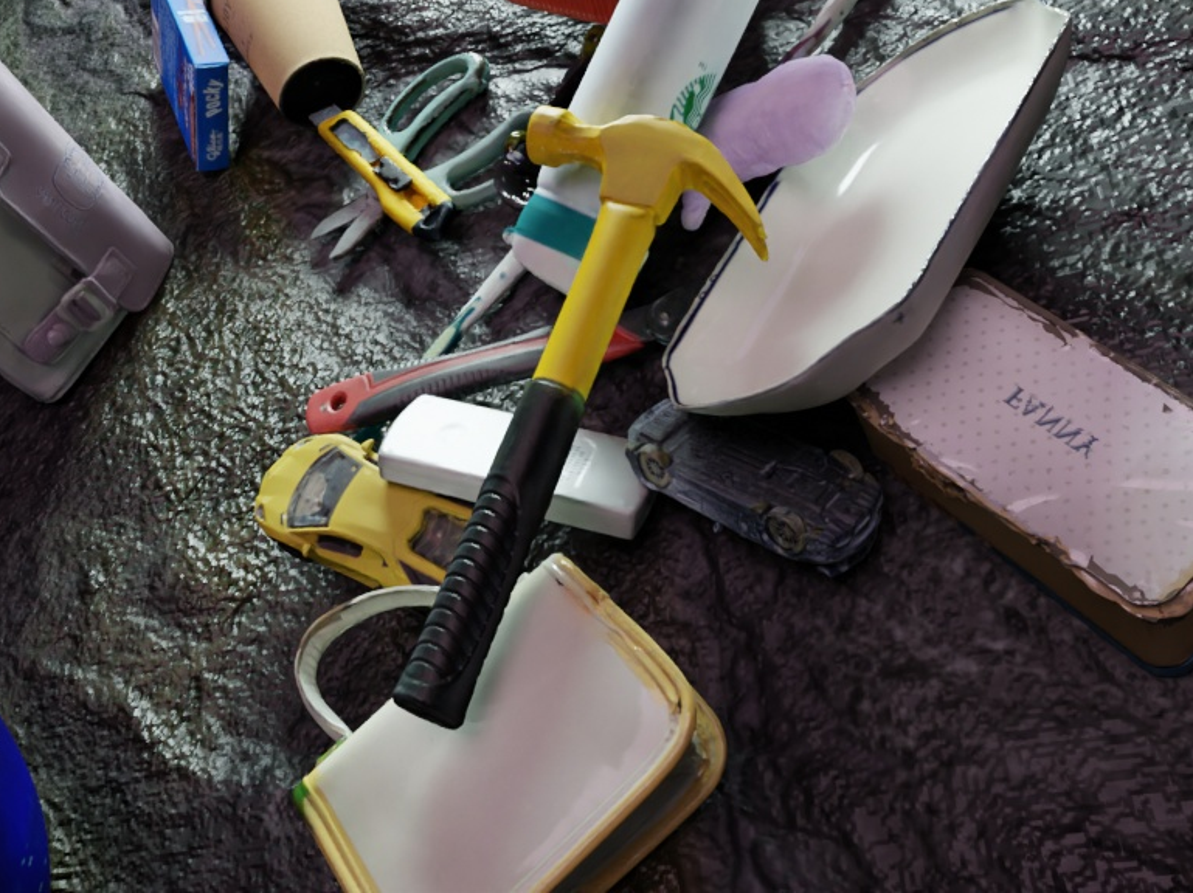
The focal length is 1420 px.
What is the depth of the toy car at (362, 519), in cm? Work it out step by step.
Edges: (267, 470), (455, 551)
Real size across the view ≈ 10.3 cm
Apparent size = √((455 - 267)² + (551 - 470)²) = 205 px
Distance = focal length · real size / apparent size = 1420 · 10.3 / 205 = 71.3 cm
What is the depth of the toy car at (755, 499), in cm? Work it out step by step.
Edges: (628, 430), (879, 528)
Real size across the view ≈ 12.2 cm
Apparent size = √((879 - 628)² + (528 - 430)²) = 269 px
Distance = focal length · real size / apparent size = 1420 · 12.2 / 269 = 64.4 cm
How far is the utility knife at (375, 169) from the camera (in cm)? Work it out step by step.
Edges: (315, 113), (441, 227)
Real size across the view ≈ 10.5 cm
Apparent size = √((441 - 315)² + (227 - 113)²) = 170 px
Distance = focal length · real size / apparent size = 1420 · 10.5 / 170 = 87.7 cm
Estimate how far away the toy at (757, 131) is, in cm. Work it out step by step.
Edges: (680, 198), (856, 93)
Real size across the view ≈ 10.5 cm
Apparent size = √((856 - 680)² + (198 - 93)²) = 205 px
Distance = focal length · real size / apparent size = 1420 · 10.5 / 205 = 72.7 cm
